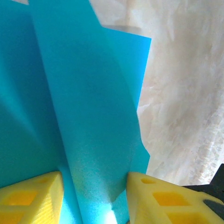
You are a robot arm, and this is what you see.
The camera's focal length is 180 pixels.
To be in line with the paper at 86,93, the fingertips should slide 0.3 centimetres to the left.
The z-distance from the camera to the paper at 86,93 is 7.7 centimetres.
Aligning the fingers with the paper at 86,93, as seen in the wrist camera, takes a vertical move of 4.6 centimetres up.
